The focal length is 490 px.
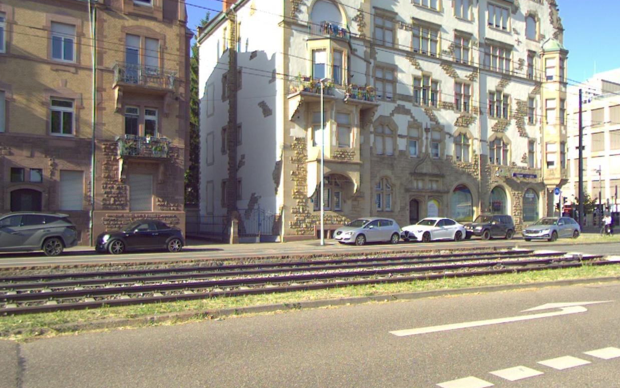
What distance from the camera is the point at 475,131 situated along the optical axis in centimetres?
3907

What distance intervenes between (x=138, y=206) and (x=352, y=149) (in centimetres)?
1328

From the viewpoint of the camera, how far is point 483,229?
108 ft

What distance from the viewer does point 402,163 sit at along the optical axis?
3477 cm

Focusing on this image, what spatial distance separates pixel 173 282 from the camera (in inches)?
402

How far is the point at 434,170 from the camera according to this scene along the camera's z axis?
3628cm

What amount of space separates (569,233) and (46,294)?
1077 inches

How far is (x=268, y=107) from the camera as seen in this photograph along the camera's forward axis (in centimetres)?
3071

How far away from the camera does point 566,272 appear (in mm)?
10582

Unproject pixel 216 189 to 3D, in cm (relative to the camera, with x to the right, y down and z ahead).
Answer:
(-701, -33, 3655)

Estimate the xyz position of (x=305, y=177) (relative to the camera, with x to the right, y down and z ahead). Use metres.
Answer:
(-0.28, -0.96, 30.08)

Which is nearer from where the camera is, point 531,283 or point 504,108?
point 531,283

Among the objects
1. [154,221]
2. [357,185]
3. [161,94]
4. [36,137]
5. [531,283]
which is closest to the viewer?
[531,283]

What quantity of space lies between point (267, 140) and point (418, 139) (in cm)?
1166

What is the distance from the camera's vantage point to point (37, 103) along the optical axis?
22.7m

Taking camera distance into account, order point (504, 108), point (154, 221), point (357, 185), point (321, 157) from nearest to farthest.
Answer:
1. point (154, 221)
2. point (321, 157)
3. point (357, 185)
4. point (504, 108)

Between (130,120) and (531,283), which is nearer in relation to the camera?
(531,283)

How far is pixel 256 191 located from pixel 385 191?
9136mm

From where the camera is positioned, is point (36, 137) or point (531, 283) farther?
point (36, 137)

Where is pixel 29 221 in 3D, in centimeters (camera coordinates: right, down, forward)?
(-1059, 99, 1824)

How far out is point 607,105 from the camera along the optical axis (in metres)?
80.2

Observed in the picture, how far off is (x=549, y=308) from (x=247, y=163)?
88.9 ft

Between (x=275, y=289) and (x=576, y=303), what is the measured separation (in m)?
4.83
